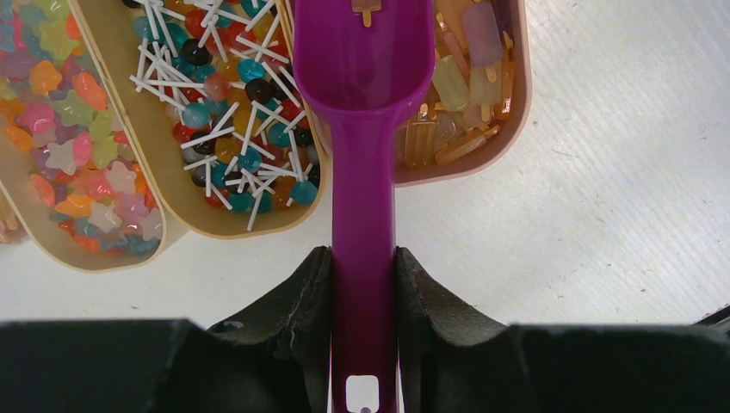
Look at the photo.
Depth of the surface at (127, 299) from the viewer?
(a) 192 mm
(b) 303 mm
(c) 121 mm
(d) 77 mm
(b) 303 mm
Calculate the distance from the surface at (83, 283) to the surface at (363, 90).
(a) 194 mm
(b) 300 mm
(b) 300 mm
Report the depth value at the surface at (52, 308).
(a) 319 mm
(b) 642 mm
(a) 319 mm
How far is the surface at (423, 302) from where the picture was taken?
(a) 61 mm
(b) 89 mm
(c) 42 mm
(b) 89 mm
Which one is closer to the lens, the surface at (363, 90) or the surface at (83, 283), in this image?
(a) the surface at (363, 90)
(b) the surface at (83, 283)
(a) the surface at (363, 90)
How far is the surface at (364, 132) from me, looking through this camera?
(a) 256 mm
(b) 136 mm
(c) 72 mm
(d) 484 mm
(b) 136 mm
Judging from the image, how far is the surface at (364, 132) from the surface at (277, 262)?
(a) 162 mm
(b) 269 mm
(c) 98 mm
(a) 162 mm
Say whether the surface at (277, 262) is located less than 140 mm from the camera that shot this.
(a) No
(b) Yes
(a) No
